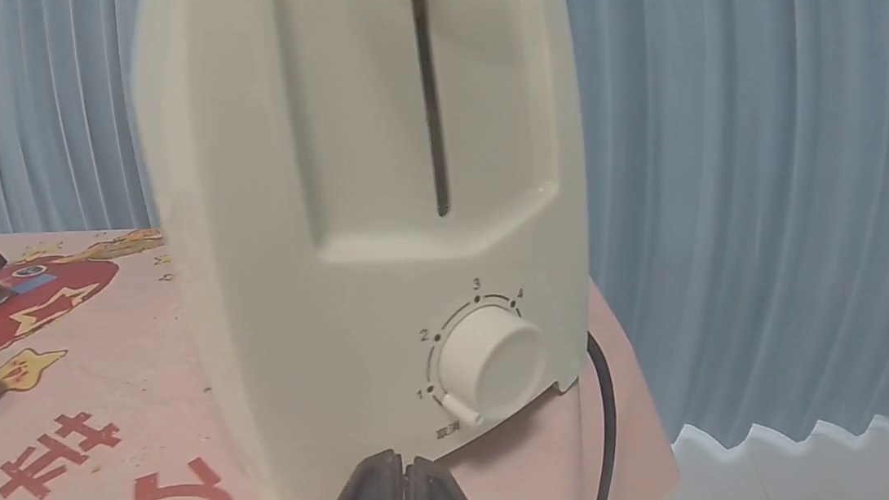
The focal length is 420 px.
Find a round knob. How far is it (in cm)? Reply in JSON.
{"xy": [492, 355], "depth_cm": 10.4}
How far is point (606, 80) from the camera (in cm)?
76.1
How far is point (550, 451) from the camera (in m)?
0.124
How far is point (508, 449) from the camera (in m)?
0.128
